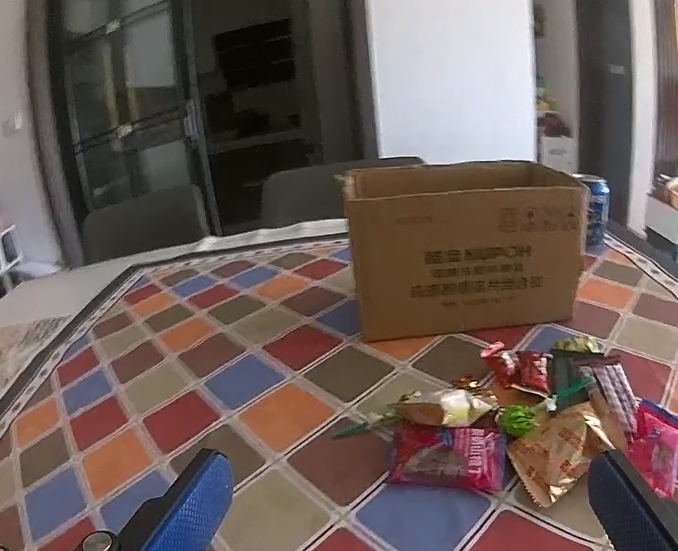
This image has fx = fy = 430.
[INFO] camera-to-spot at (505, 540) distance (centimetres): 21
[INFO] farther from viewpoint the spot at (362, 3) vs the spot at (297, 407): spot at (362, 3)
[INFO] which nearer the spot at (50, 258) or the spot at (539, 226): spot at (539, 226)
